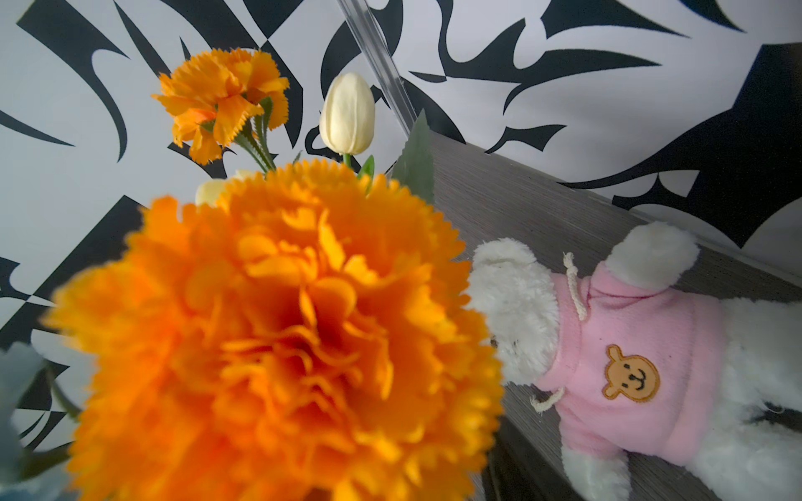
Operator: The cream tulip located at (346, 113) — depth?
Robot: I'd estimate 17.0 cm.
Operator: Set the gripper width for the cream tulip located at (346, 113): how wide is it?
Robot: About 3.3 cm across.
